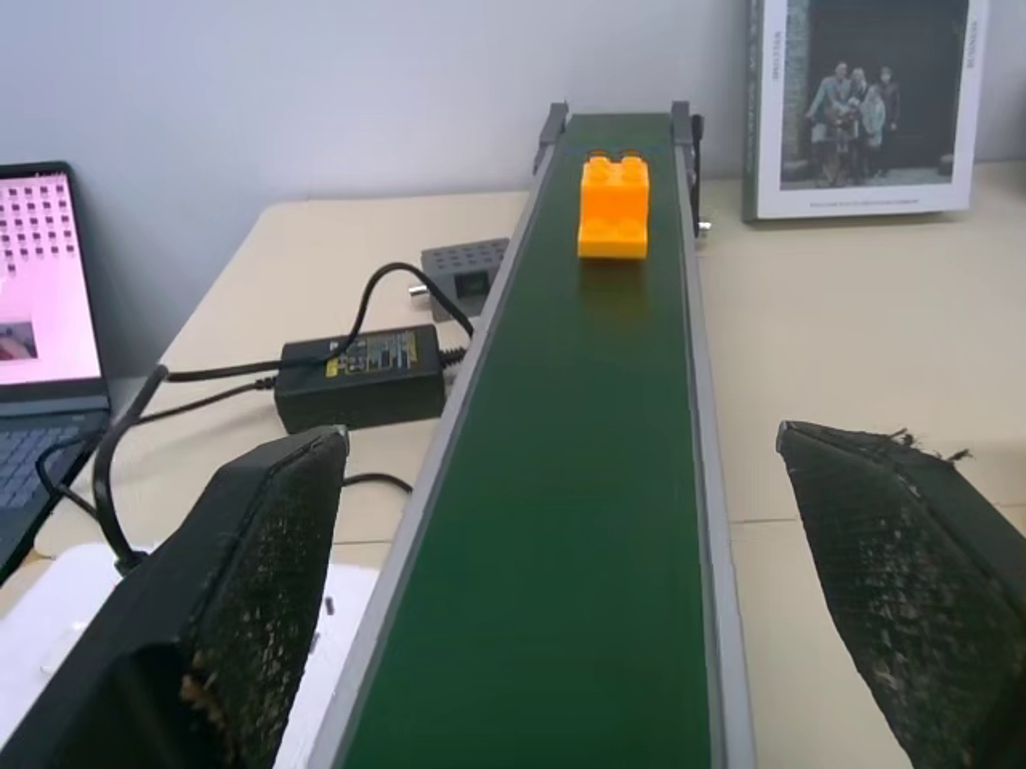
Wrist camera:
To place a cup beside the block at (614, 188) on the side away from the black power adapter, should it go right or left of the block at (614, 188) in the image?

Right.

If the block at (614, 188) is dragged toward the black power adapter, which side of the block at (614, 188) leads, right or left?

Left.

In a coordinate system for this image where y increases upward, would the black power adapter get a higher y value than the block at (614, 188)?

No.

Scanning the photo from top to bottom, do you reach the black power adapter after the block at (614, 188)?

Yes.

